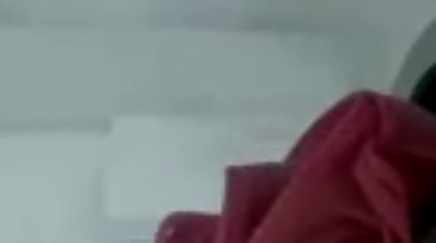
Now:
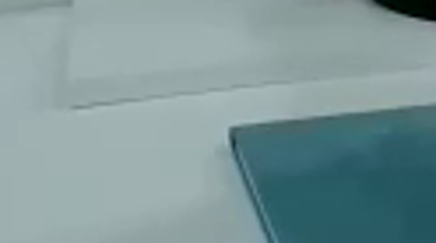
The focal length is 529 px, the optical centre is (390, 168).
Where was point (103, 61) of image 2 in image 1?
[136, 192]
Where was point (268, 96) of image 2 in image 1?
out of view
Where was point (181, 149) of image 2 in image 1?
out of view
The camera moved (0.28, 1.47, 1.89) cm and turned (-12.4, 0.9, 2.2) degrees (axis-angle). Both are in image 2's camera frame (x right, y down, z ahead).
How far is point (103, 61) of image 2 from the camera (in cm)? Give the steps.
Same point in image 1: (136, 192)
Lens distortion: too large to triangulate
Depth: about 24.8 cm
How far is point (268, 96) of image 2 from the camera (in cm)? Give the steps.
Same point in image 1: out of view, so can't triangulate
Depth: about 26.2 cm
